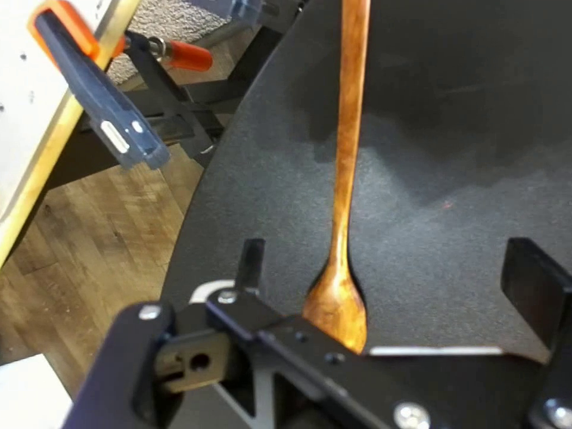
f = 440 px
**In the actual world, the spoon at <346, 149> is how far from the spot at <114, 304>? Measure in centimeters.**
I get 134.7 centimeters.

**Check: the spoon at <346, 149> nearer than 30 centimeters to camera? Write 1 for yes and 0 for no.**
1

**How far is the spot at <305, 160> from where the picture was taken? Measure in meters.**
0.243 meters, roughly.

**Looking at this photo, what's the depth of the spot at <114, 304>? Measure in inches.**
That's 55.4 inches.

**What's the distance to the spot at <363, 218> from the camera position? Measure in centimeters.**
24.5 centimeters.

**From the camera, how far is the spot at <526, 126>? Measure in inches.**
Estimated at 8.2 inches.

